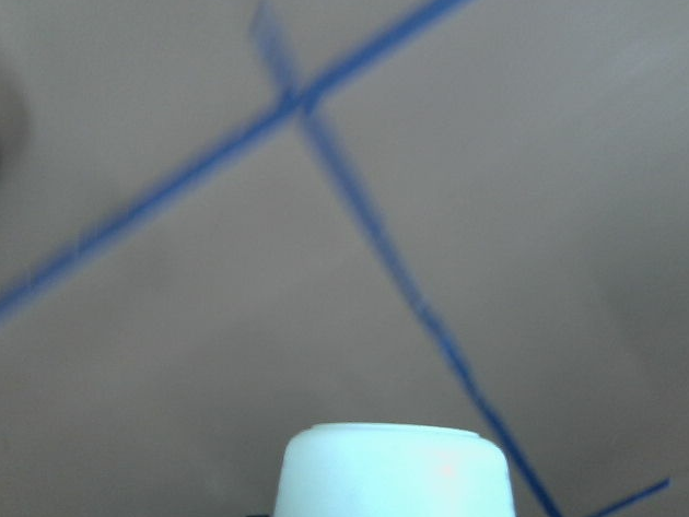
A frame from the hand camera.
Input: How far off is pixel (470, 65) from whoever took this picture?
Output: It's 23.9 cm away.
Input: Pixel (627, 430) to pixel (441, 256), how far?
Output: ~21.2 cm
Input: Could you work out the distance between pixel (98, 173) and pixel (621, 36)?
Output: They're about 25.8 cm apart.
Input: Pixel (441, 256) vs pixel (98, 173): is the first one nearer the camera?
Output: nope
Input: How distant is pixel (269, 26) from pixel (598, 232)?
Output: The distance is about 20.8 cm.
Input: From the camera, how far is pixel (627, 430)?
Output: 36.7 cm from the camera.
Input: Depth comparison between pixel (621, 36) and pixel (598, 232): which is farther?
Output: Pixel (598, 232).
